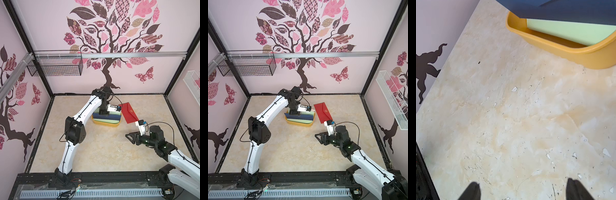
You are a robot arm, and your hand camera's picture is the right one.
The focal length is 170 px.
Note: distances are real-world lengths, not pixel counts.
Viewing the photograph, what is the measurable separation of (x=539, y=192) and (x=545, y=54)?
0.723 ft

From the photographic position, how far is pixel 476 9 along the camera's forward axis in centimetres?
68.2

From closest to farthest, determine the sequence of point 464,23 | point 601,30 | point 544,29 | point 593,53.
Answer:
point 593,53
point 601,30
point 544,29
point 464,23

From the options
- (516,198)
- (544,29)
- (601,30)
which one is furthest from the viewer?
(544,29)

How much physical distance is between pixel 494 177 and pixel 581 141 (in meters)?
0.161

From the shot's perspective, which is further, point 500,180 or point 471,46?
point 471,46

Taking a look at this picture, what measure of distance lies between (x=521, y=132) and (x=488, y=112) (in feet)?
0.362

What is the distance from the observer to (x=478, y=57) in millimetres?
511

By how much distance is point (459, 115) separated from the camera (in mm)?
456

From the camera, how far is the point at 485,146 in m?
0.346

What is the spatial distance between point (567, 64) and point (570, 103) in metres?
0.069

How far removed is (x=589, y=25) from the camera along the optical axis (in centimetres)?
23.7

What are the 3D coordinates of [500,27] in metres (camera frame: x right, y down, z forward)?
(-0.045, -0.197, 0.494)

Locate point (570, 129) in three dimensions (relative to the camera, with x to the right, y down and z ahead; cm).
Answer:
(7.8, 3.8, 24.3)

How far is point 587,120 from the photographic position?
0.231 metres

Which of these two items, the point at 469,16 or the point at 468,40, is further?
the point at 469,16

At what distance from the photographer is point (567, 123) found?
248 mm

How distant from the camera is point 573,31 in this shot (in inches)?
10.41

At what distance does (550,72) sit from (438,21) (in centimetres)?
58.8

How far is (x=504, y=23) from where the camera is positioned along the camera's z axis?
485 millimetres

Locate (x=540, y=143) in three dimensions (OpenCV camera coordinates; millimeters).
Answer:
(38, 61, 267)

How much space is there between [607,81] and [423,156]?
501 millimetres

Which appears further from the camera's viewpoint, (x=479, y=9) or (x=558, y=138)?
(x=479, y=9)
